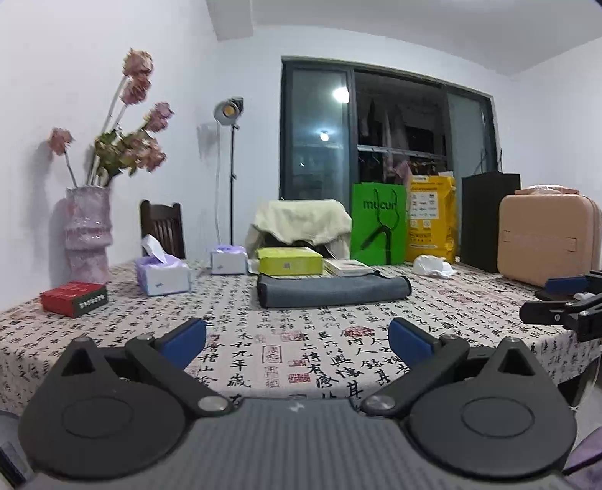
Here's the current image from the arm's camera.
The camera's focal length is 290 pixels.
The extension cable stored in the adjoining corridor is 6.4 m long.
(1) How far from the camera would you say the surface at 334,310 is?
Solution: 48 centimetres.
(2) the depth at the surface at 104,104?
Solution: 67 centimetres.
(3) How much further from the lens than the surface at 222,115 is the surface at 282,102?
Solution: 46 centimetres.
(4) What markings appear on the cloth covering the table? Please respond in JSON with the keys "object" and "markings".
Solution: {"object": "tablecloth", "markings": "dark calligraphy-style characters with red seal-like marks"}
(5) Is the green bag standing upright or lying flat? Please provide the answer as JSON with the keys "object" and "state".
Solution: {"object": "green bag", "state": "upright"}
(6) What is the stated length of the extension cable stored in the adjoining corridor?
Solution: The extension cable is stated to be 6.4 m long.
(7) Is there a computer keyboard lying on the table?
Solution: No, there is no computer keyboard lying on the table.
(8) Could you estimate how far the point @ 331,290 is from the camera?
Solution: 50 centimetres.
